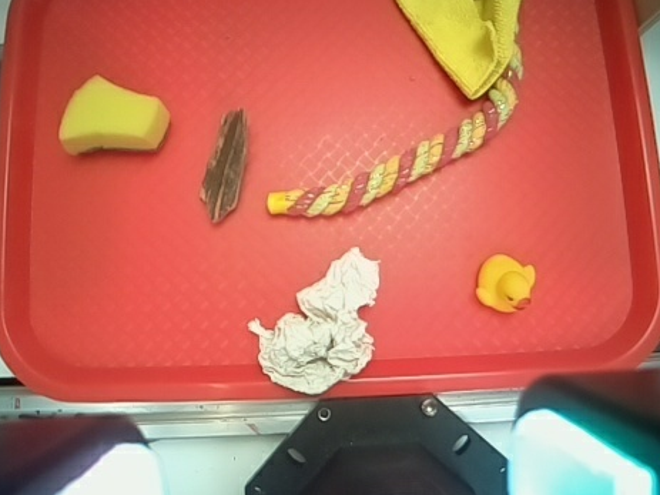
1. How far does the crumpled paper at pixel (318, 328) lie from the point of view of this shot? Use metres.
0.268 metres
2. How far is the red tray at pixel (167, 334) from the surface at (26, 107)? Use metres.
0.178 metres
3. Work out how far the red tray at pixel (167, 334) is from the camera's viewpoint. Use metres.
0.291 metres
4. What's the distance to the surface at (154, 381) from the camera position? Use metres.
0.279 metres
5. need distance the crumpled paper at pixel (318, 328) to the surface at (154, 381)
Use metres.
0.105 metres
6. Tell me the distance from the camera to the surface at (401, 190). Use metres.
0.297 metres
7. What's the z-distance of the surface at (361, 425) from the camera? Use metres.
0.265 metres
